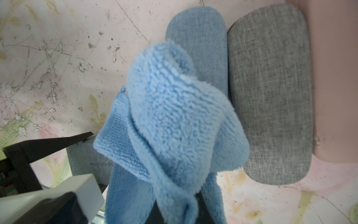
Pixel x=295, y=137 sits 11.1 centimeters from the camera.
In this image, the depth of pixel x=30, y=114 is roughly 25.4 centimeters.
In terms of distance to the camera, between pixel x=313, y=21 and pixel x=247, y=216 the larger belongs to pixel x=247, y=216.
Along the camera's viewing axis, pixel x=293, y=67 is 10.2 centimeters out.
